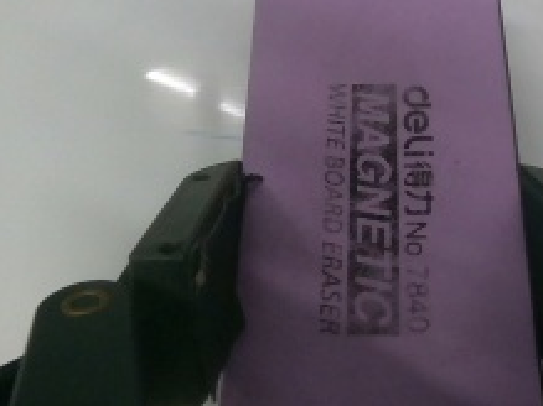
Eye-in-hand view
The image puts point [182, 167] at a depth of 5.4 inches.
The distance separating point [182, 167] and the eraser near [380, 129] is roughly 2.5 inches.
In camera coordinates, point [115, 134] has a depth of 5.6 inches.
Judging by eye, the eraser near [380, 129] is 3.4 inches from the camera.
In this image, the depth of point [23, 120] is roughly 5.8 inches.
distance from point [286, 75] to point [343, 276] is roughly 1.4 inches
